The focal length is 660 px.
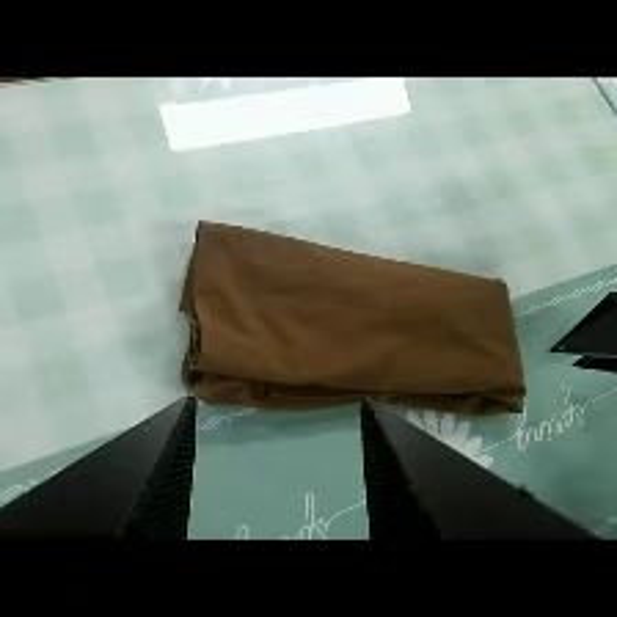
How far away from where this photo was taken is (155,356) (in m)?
0.586

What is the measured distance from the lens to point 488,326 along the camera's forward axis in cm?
66.1

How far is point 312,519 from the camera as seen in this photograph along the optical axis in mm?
568

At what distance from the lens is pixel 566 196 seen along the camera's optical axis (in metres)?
0.815

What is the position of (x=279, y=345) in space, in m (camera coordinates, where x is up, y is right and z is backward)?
(-0.023, -0.007, -0.581)

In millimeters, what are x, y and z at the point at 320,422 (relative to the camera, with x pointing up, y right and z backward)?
(-95, 31, -606)

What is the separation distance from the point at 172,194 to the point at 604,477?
52.1 centimetres

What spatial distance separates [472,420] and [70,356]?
38.5 centimetres

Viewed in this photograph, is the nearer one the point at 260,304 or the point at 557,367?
the point at 260,304

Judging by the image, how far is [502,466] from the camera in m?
0.643

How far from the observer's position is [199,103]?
71.1cm

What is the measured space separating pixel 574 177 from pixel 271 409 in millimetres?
516

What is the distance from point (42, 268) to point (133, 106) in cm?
21.0

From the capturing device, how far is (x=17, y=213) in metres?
0.602

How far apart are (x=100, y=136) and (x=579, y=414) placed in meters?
0.569

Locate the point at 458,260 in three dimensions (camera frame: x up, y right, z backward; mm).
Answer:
(65, 188, -728)

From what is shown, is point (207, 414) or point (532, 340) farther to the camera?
point (532, 340)

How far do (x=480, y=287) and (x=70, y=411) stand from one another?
0.413 meters

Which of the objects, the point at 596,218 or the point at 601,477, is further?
the point at 596,218

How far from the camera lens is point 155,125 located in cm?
68.3

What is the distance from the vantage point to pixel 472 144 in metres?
0.804
